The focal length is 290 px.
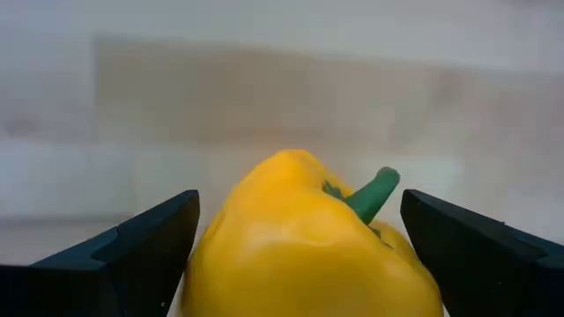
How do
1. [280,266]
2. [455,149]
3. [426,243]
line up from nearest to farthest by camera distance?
1. [280,266]
2. [426,243]
3. [455,149]

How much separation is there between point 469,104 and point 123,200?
0.170m

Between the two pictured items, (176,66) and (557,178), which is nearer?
(176,66)

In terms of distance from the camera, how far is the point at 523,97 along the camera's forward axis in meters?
0.145

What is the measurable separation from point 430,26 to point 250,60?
85 mm

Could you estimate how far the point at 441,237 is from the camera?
0.085 m

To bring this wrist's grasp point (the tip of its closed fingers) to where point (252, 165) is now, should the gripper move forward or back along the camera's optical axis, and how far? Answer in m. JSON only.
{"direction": "forward", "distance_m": 0.023}

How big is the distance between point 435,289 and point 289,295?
4.4cm

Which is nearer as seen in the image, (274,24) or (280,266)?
(280,266)

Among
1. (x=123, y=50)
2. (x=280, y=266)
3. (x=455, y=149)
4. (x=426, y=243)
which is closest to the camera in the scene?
(x=280, y=266)

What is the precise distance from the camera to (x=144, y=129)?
0.124 meters

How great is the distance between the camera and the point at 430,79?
13.7 centimetres

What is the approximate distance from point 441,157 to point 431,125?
0.017 metres

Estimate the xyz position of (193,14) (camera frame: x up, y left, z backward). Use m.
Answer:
(0.060, 0.036, -0.118)

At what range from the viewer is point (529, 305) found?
2.37 inches

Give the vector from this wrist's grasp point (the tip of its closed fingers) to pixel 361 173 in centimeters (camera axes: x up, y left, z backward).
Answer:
(1.1, -2.9, -3.1)

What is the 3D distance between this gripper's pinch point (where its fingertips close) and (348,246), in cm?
3.9

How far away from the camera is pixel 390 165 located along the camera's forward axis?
14.1cm

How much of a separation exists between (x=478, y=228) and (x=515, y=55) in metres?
0.116

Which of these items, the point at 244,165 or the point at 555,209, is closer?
the point at 244,165

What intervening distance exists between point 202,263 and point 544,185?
0.183m

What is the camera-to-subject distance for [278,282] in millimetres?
69

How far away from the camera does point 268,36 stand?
0.406ft

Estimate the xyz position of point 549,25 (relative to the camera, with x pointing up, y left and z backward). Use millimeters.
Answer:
(65, -132, -140)

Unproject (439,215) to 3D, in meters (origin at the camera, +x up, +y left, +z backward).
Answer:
(-0.017, -0.048, -0.086)

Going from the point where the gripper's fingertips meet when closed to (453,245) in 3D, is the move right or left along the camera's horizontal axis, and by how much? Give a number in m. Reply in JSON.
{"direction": "right", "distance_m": 0.039}

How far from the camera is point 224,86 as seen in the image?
125 mm
